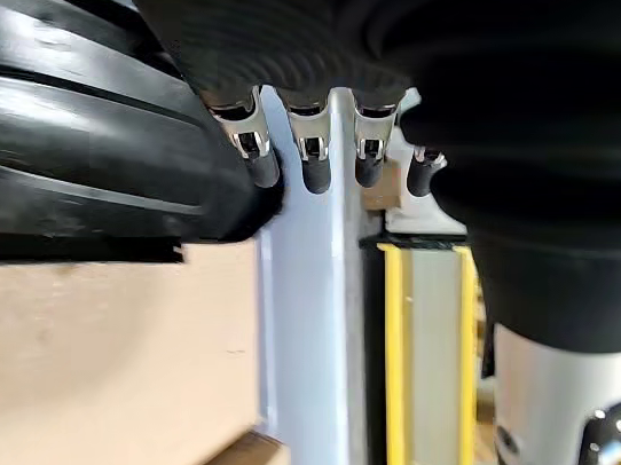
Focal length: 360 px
the spot at [423, 57] depth value ... 6 cm
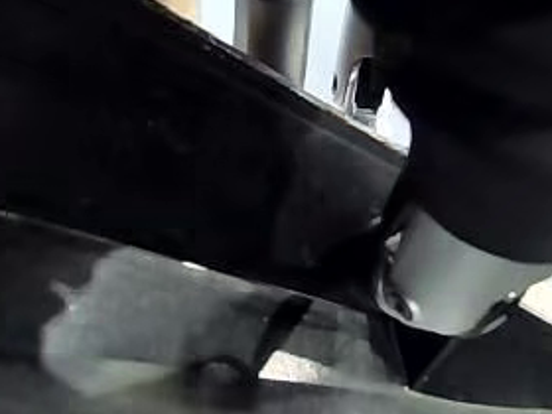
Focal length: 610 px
the spot at [499, 227] depth value ... 8 cm
